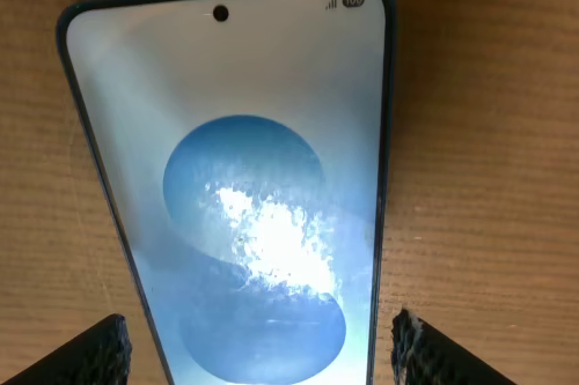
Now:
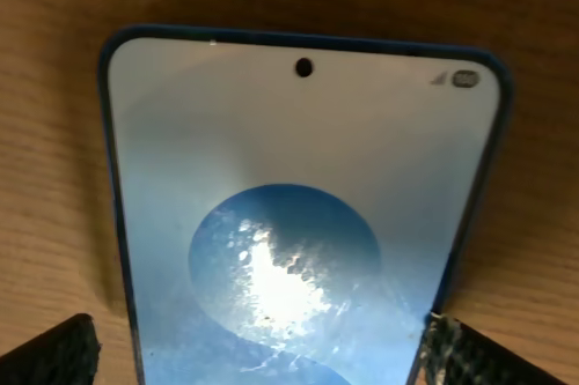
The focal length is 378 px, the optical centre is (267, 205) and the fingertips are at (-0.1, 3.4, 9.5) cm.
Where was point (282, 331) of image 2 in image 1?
[255, 249]
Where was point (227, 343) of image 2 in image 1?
[212, 269]
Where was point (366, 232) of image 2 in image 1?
[304, 146]
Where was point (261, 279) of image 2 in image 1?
[227, 204]
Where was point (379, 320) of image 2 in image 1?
[335, 226]
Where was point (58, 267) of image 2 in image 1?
[58, 230]
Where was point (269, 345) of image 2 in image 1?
[247, 264]
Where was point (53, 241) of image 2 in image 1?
[50, 207]
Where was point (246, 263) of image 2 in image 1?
[212, 192]
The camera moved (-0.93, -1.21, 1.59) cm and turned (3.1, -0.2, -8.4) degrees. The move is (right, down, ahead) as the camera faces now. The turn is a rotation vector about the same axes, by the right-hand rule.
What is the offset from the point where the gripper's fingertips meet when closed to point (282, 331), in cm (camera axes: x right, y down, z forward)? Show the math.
Same point in image 1: (255, 249)
Lens distortion: small
Corrected for the turn = (255, 249) rotated by (-3.1, 0.2, 8.4) degrees = (248, 268)
Shift in y = 268 - 331 = -63 px
Pixels from centre = 268 - 205 = 63 px
Depth = (focal length × move down - pixels from centre × move ahead) / shift = (378 × (-1.21) - 63 × 1.59) / (-63) = (-457.38 - 100.17) / (-63) = -557.55 / (-63) = 8.8 cm
Right of the camera = (x - centre x) × depth / focal length = (282 - 267) × 8.8 / 378 = 0.3 cm
Down from the camera = (y - centre y) × depth / focal length = (331 - 205) × 8.8 / 378 = 2.9 cm
From the fingertips = (right, down, depth) - fingertips = (0.3, 2.9, 8.8) - (-0.1, 3.4, 9.5) = (0.4, -0.5, -0.7) cm
Between the fingers? yes
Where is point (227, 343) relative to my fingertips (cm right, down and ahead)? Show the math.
Same point in image 1: (212, 269)
Lens distortion: small
Corrected for the turn = (212, 269) rotated by (-3.1, 0.2, 8.4) degrees = (202, 281)
Shift in y = 281 - 343 = -62 px
Pixels from centre = 281 - 205 = 76 px
Depth = (focal length × move down - pixels from centre × move ahead) / shift = (378 × (-1.21) - 76 × 1.59) / (-62) = (-457.38 - 120.84) / (-62) = -578.22 / (-62) = 9.3 cm
Right of the camera = (x - centre x) × depth / focal length = (227 - 267) × 9.3 / 378 = -1.0 cm
Down from the camera = (y - centre y) × depth / focal length = (343 - 205) × 9.3 / 378 = 3.4 cm
From the fingertips = (right, down, depth) - fingertips = (-1.0, 3.4, 9.3) - (-0.1, 3.4, 9.5) = (-0.9, 0.0, -0.2) cm
Between the fingers? yes
